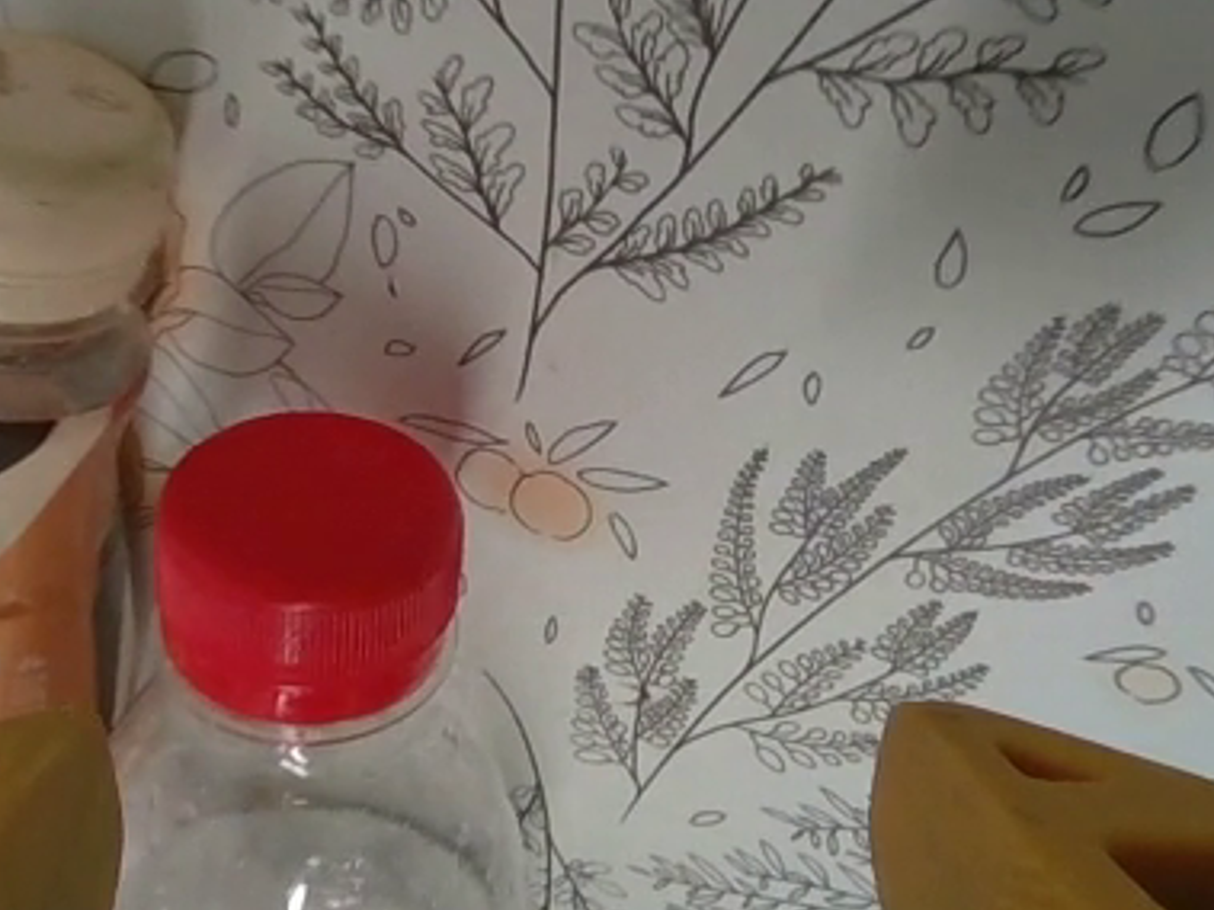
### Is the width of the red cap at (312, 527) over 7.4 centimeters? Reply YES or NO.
NO

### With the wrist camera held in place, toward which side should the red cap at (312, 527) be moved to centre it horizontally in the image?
right

